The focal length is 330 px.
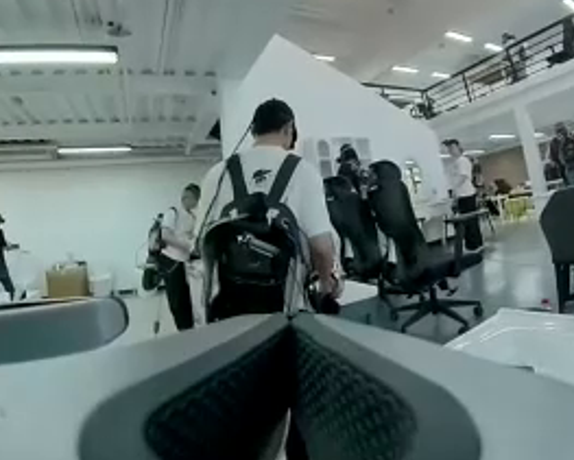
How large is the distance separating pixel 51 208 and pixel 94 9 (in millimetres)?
3880

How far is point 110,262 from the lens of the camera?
5.127 meters

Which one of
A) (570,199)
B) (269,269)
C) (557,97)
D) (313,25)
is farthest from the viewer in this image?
(313,25)

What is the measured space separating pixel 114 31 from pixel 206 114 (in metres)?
2.439

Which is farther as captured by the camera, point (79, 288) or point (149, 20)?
point (79, 288)

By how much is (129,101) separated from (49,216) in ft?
8.236

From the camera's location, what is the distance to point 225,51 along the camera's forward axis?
106.65 inches

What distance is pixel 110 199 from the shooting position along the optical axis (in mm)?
5033

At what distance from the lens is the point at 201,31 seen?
2.410 meters

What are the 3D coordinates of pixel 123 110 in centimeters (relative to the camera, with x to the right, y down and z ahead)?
(-224.0, -153.9, 395.6)

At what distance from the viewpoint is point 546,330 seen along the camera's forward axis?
76.4 cm

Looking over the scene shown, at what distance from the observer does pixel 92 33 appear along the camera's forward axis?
214.7 cm

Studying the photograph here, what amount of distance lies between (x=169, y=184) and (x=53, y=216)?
1.975 m

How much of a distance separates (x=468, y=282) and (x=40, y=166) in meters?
6.048

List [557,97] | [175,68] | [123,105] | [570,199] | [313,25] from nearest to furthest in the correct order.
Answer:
[570,199]
[175,68]
[123,105]
[557,97]
[313,25]

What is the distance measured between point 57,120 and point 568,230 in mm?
5614

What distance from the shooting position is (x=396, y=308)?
2.333 meters

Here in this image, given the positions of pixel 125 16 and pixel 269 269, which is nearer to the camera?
pixel 269 269

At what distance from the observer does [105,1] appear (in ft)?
5.865

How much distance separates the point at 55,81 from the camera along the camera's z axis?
2747 millimetres

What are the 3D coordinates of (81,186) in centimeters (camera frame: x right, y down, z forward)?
(-333.2, -58.3, 483.0)

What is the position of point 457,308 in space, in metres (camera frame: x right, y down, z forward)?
(1.205, 0.602, 2.243)

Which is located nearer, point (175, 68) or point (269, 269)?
point (269, 269)
